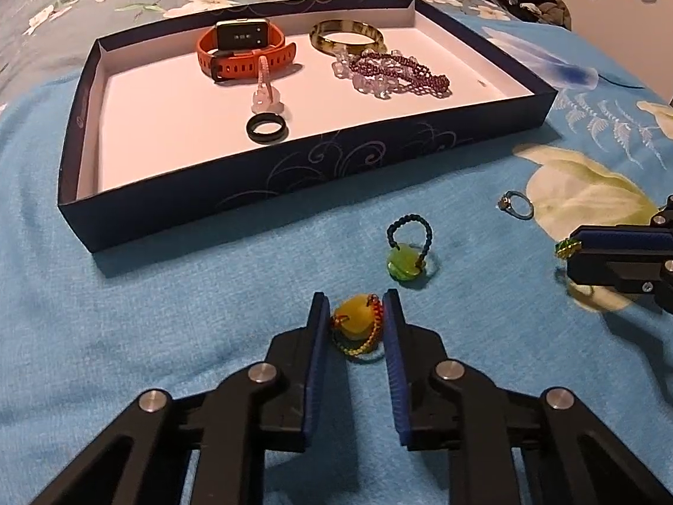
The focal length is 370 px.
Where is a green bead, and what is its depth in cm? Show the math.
Location: (404, 266)
Opposite edges: (404, 244), (404, 281)
Size in the image = 281 − 244 = 37 px
Real size ≈ 1.5 cm
Depth = focal length × real size ÷ size in the image = 370 × 1.5 ÷ 37 = 15.0 cm
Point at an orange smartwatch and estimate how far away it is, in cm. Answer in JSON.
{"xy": [230, 61], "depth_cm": 21.5}
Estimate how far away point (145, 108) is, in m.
0.201
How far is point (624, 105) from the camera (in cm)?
31.3
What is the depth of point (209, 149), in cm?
18.2
